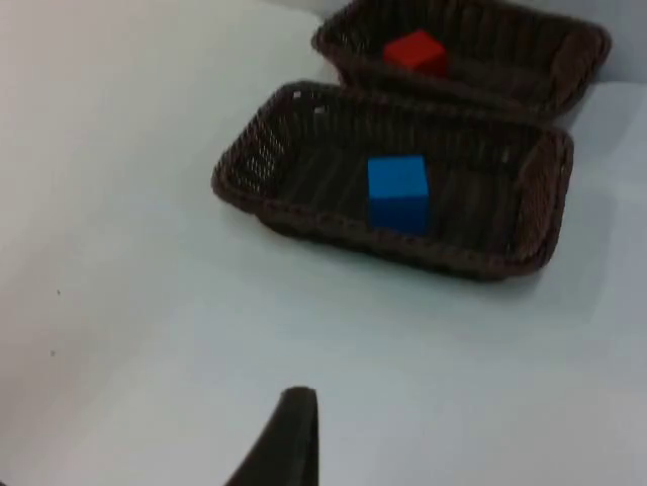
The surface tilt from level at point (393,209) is 90 degrees.
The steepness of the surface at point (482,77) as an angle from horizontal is 1 degree.
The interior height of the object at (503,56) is 2.2 inches.
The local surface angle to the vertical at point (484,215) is 89 degrees.
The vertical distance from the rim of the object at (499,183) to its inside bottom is 2.0 inches.
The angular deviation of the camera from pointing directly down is 44 degrees.
